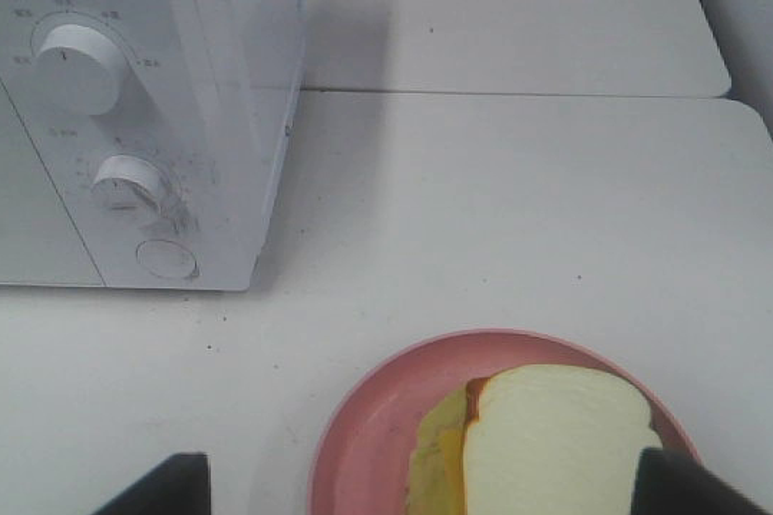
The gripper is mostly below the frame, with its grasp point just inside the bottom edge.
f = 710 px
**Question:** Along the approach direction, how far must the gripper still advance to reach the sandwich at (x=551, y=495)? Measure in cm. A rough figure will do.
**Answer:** 19 cm from the fingertips.

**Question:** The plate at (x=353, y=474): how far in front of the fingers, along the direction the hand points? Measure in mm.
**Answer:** Around 243 mm forward.

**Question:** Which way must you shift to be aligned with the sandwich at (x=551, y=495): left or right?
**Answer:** Right, that's it.

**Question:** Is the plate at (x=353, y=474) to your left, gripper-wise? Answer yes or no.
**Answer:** yes

